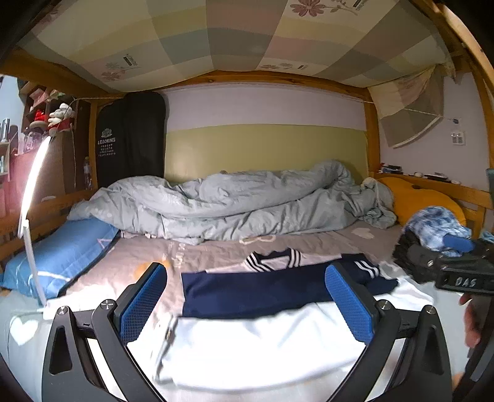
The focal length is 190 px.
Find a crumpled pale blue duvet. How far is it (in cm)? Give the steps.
Position in the image: (215, 203)
Edges: (227, 172), (232, 240)
Size in the image = √((232 − 227)² + (240 − 172)²) = 68 px
Real size ≈ 30.7 cm
Distance from the camera = focal length × real size / size in the image = 190 × 30.7 / 68 = 85.8 cm
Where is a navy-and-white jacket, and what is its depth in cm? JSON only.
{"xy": [262, 293], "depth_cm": 43.2}
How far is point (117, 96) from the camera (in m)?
0.85
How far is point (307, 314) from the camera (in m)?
0.32
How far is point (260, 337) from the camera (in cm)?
29.2
